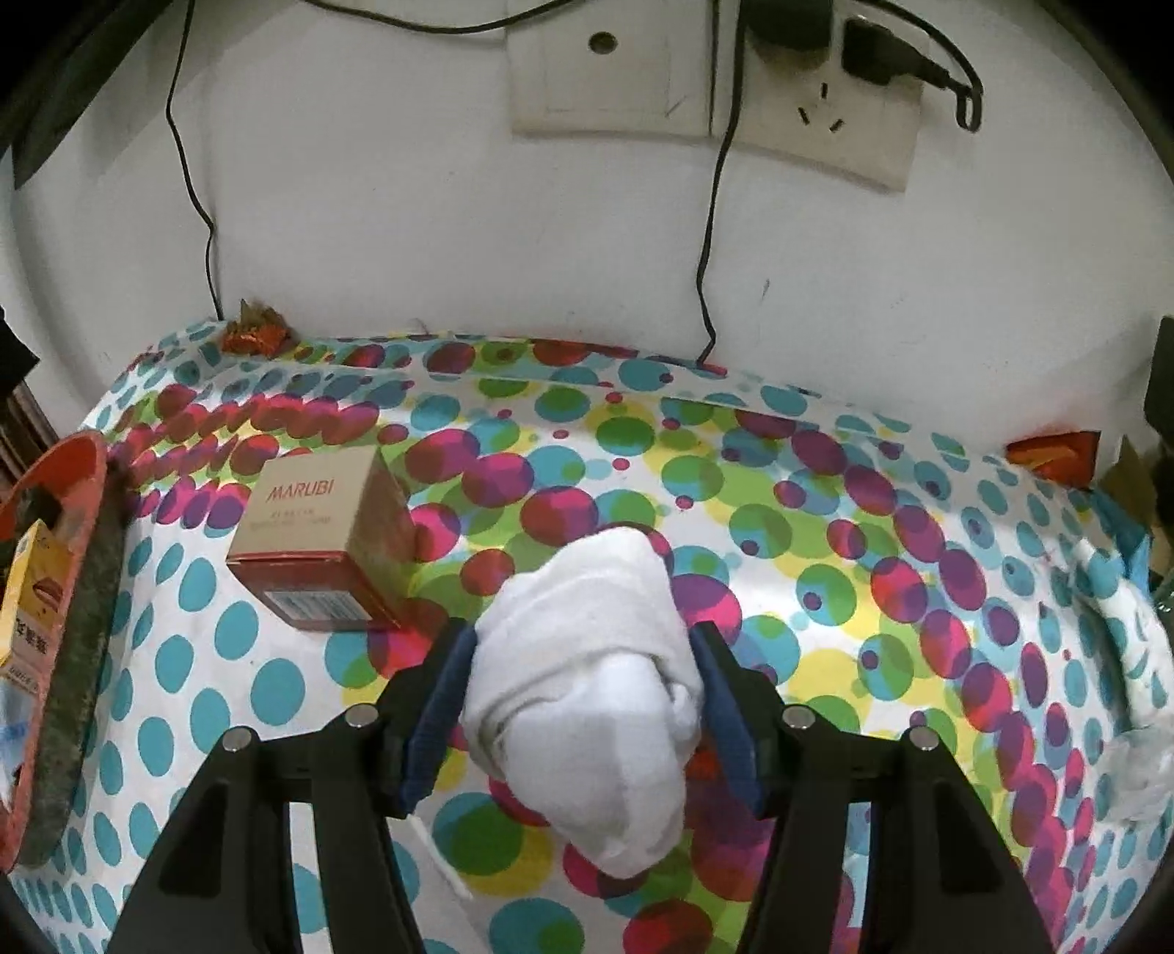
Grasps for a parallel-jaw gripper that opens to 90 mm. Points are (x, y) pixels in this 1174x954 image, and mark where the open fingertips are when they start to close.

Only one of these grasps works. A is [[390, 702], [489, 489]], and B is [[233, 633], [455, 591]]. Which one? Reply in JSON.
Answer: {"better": "B", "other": "slips"}

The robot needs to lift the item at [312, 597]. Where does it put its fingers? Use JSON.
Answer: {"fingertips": [[238, 600], [459, 516]]}

